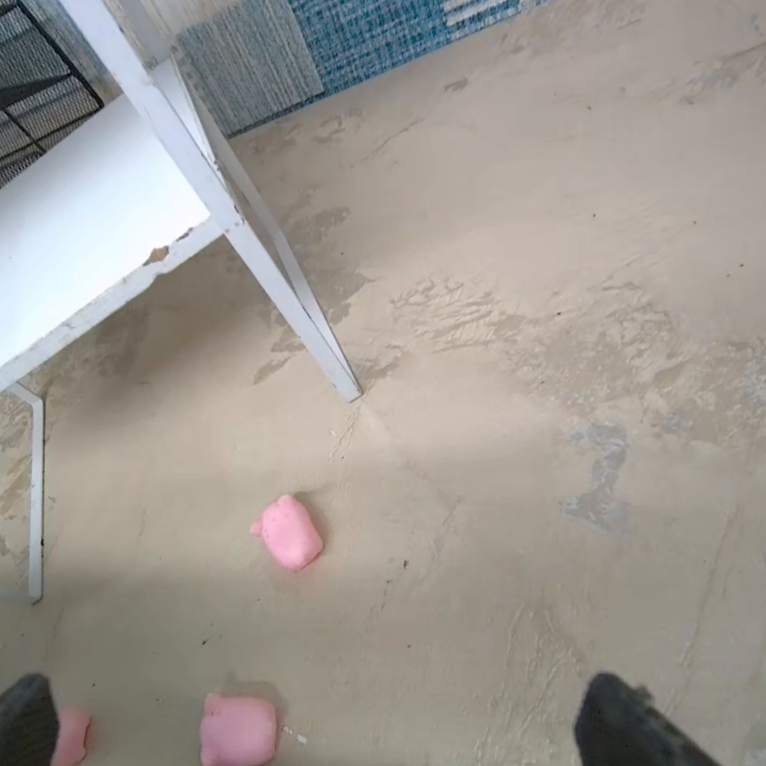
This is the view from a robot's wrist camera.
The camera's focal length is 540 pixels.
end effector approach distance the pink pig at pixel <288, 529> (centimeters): 19
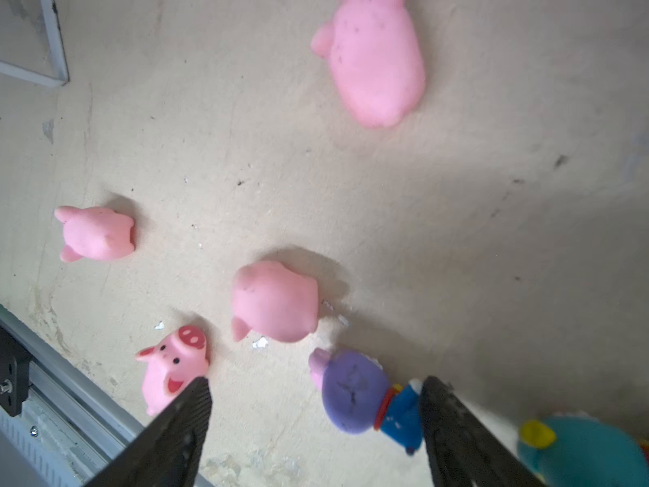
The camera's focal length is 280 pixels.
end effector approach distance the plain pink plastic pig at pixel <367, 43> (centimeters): 4
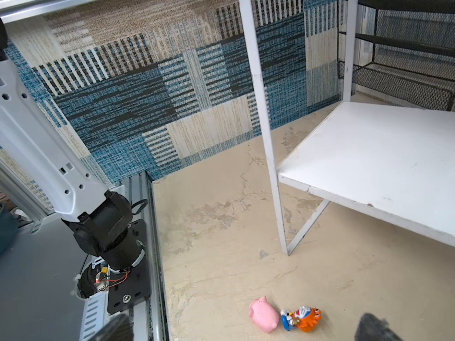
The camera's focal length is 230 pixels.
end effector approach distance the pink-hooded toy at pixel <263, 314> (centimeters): 15
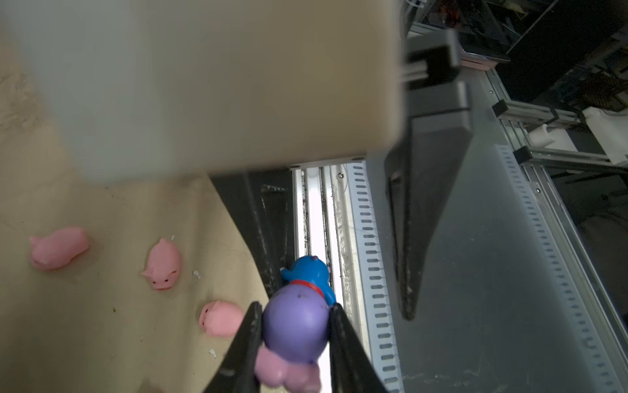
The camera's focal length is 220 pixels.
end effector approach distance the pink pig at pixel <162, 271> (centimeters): 11
